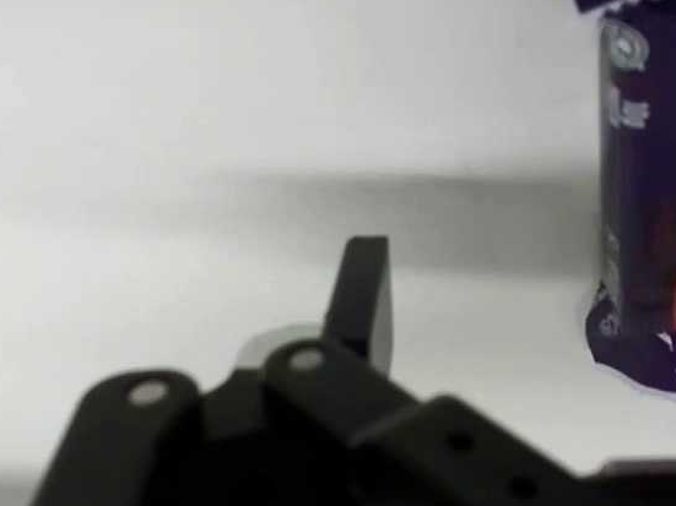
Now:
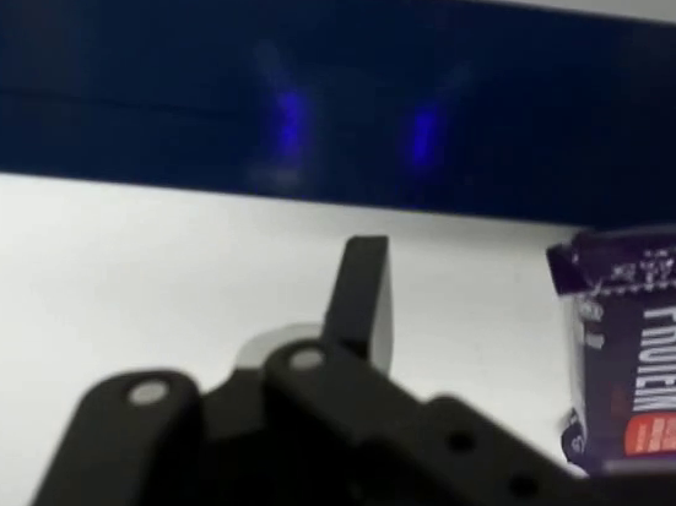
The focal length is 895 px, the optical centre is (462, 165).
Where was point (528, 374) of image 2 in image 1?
[539, 217]
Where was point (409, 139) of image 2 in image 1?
out of view
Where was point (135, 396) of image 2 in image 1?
on the gripper
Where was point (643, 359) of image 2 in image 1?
out of view
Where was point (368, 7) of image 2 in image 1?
out of view
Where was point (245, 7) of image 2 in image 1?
out of view
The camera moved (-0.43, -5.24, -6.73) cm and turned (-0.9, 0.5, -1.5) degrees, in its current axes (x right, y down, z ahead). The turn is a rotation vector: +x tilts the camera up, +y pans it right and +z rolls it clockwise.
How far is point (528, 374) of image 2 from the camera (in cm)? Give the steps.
Match in image 1: (539, 217)
Lens distortion: small
Corrected for the turn = (539, 217) rotated by (0.9, -0.5, 1.5) degrees = (530, 205)
Parallax in y = 205 - 374 = -169 px
Pixels from centre = 205 - 165 = 40 px
Depth = (focal length × move down - pixels from centre × move ahead) / parallax = (895 × (-5.24) - 40 × (-6.73)) / (-169) = (-4689.8 - (-269.2)) / (-169) = -4420.6 / (-169) = 26.2 cm
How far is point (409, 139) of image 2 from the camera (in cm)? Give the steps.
Match in image 1: out of view, so can't triangulate
Depth ≈ 21.4 cm
